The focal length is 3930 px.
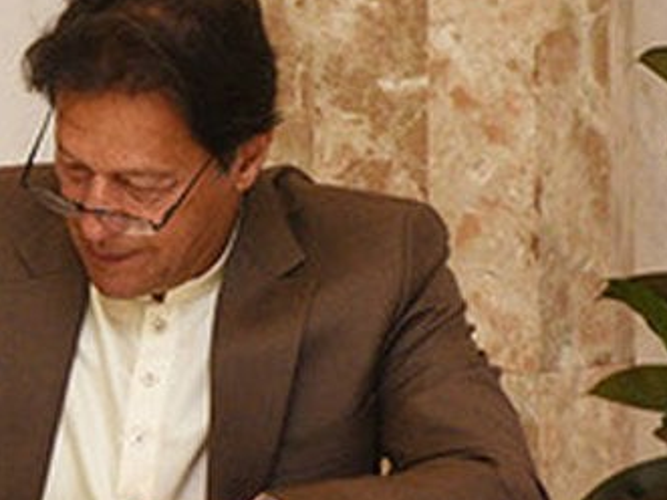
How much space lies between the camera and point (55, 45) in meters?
4.59

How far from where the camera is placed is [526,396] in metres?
7.90

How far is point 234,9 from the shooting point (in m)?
4.68

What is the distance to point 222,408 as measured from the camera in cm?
484

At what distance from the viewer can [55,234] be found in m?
5.03

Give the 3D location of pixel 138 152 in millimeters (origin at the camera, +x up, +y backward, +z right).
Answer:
(114, -4566, -227)

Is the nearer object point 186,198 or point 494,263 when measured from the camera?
point 186,198

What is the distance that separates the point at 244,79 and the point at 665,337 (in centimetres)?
167

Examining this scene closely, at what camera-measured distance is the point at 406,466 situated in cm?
471

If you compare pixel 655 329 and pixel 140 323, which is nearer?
pixel 140 323

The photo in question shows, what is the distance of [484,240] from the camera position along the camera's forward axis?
7864 millimetres

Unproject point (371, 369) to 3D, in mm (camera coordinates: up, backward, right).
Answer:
(-149, -4904, 48)

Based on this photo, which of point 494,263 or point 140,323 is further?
point 494,263

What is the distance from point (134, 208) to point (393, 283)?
1.43ft

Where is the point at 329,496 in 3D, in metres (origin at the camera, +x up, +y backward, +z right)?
(-0.27, -4.23, 0.00)

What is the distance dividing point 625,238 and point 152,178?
390 centimetres

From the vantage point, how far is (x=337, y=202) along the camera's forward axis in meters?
5.17

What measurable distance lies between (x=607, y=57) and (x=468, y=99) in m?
0.45

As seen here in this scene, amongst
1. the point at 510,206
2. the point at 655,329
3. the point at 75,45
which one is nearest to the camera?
the point at 75,45

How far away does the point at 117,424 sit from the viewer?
4.95 metres

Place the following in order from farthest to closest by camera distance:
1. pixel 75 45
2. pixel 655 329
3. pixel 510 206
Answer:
pixel 510 206
pixel 655 329
pixel 75 45

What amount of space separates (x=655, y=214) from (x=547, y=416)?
689 millimetres

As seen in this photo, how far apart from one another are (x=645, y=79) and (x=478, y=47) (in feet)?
2.47
